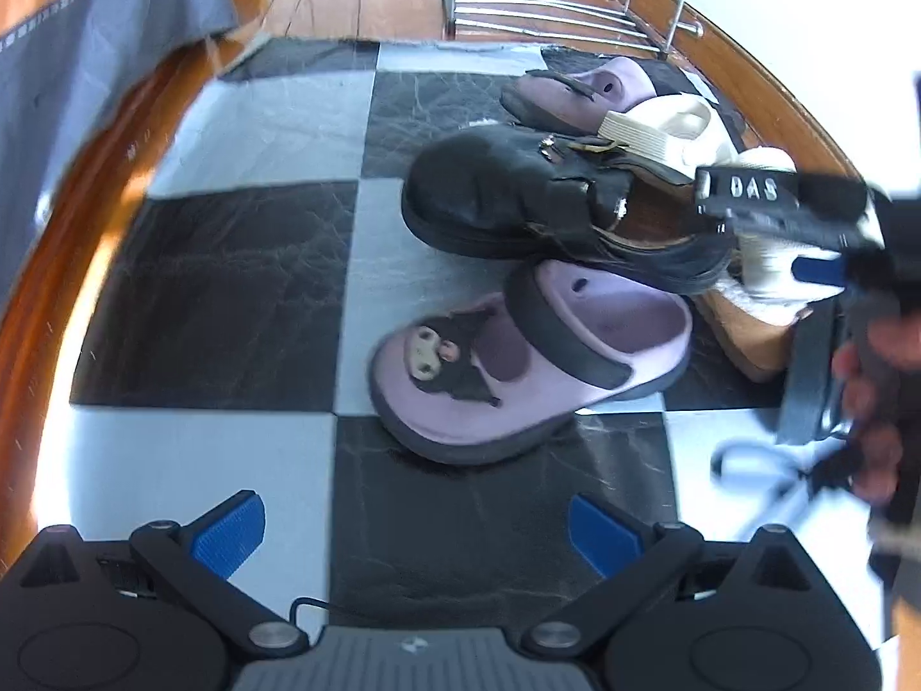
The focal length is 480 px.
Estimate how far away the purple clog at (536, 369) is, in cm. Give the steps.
Real size ≈ 10.1 cm
Edges: (502, 292), (561, 423)
Size in the image = √((561 − 502)² + (423 − 292)²) = 144 px
Depth = focal length × real size / size in the image = 480 × 10.1 / 144 = 33.7 cm
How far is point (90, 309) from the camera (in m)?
0.41
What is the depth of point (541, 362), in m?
0.31
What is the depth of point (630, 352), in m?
0.33
